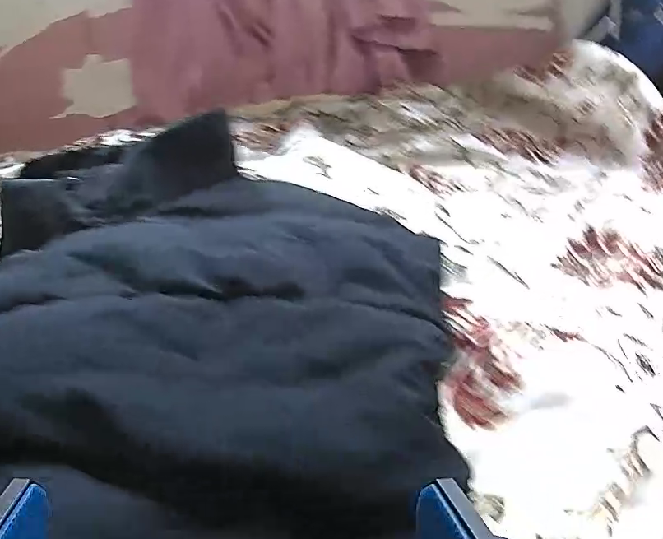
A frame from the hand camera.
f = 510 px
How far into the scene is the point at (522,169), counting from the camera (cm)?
74.4 cm

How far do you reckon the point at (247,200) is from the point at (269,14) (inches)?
32.1 in

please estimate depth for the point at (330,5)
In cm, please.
98.9 cm

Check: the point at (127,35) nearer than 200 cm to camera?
yes

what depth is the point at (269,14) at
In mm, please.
1016 mm

